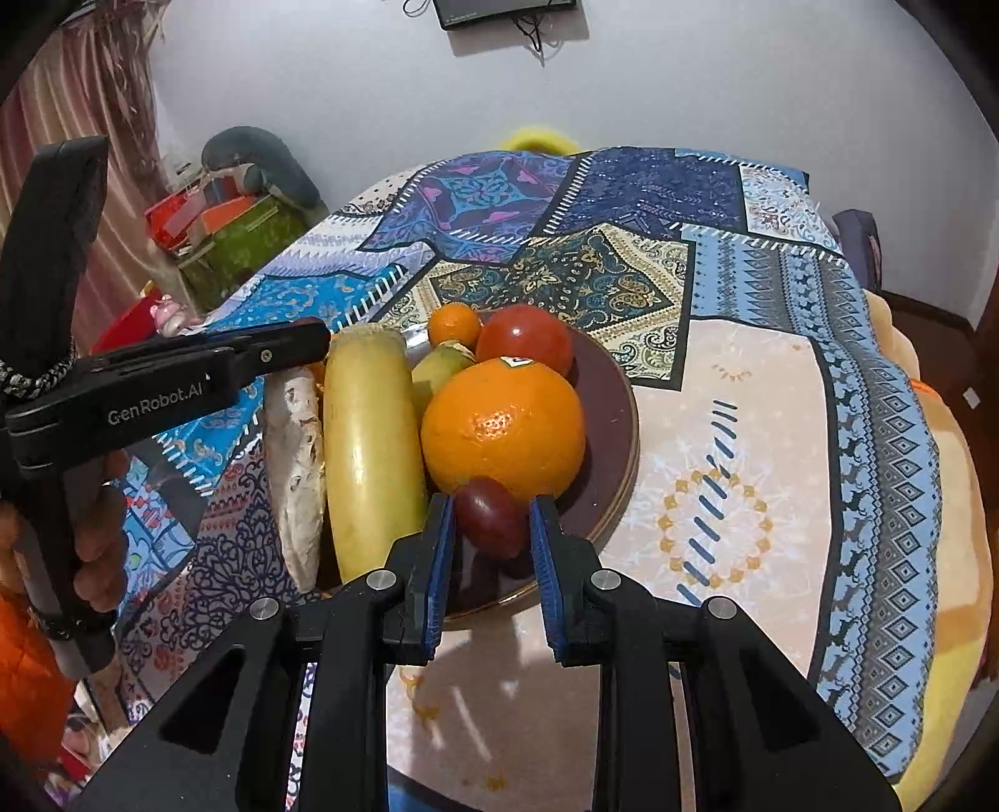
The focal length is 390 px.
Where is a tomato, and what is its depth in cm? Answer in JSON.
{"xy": [522, 331], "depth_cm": 17.8}
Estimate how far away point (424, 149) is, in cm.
107.7
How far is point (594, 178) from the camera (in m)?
0.389
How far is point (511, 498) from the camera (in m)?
0.122
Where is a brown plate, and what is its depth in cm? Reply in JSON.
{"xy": [591, 508], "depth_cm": 14.1}
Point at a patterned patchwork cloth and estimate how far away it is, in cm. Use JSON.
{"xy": [788, 486], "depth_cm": 13.5}
